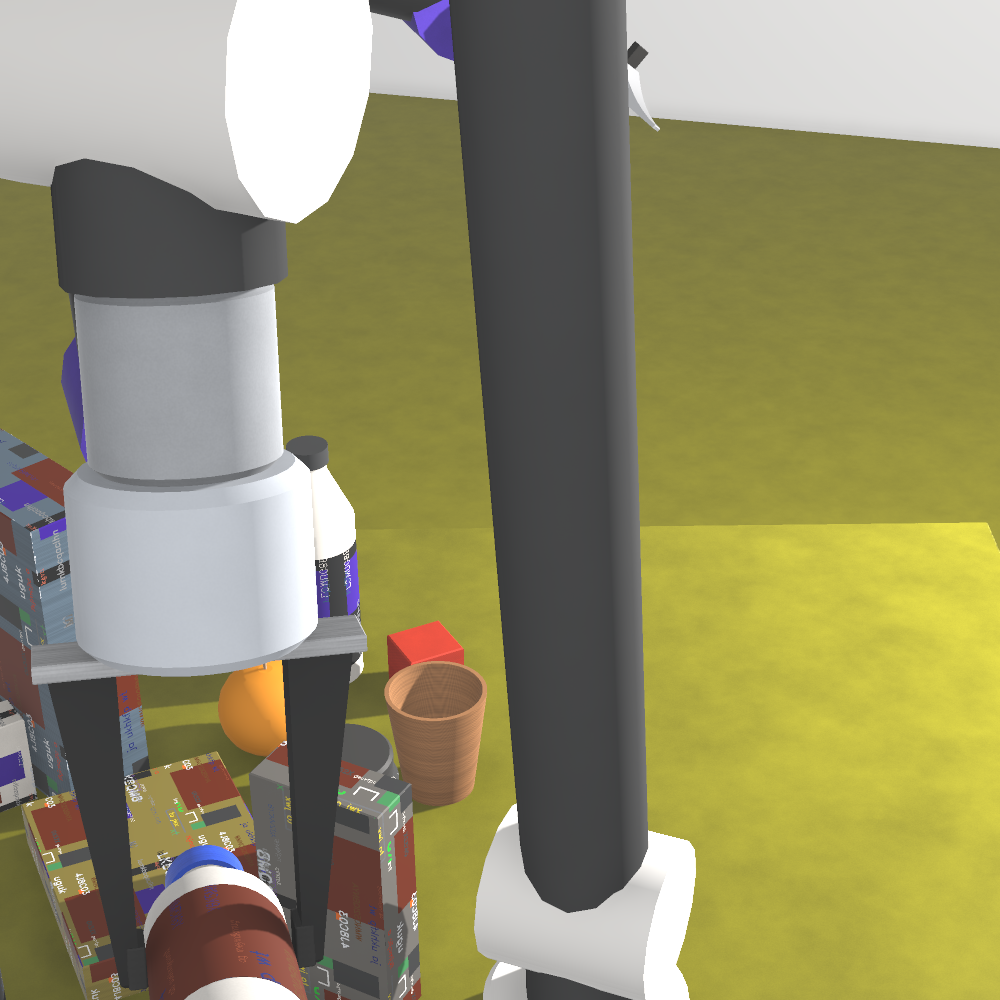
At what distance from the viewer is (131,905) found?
2.102 ft

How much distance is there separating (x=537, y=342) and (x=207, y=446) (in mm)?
266

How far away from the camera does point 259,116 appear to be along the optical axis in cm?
54.6

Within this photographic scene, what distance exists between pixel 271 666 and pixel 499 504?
0.502 m

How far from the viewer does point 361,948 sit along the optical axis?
3.665ft

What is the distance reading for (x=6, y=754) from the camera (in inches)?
51.49

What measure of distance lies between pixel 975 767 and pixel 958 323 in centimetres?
224.1

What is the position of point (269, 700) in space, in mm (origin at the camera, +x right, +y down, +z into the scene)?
(-161, 140, 1339)

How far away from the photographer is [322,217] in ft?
13.040

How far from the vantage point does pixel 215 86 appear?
527 millimetres

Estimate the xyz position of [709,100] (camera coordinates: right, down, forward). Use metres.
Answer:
(0.483, -0.921, 4.431)

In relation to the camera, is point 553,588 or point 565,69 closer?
point 565,69

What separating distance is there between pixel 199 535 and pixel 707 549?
3.499ft

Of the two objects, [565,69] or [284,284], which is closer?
[565,69]

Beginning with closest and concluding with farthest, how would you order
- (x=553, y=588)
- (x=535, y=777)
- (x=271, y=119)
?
1. (x=271, y=119)
2. (x=553, y=588)
3. (x=535, y=777)

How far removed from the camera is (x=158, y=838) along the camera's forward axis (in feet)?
4.092

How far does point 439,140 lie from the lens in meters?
4.376
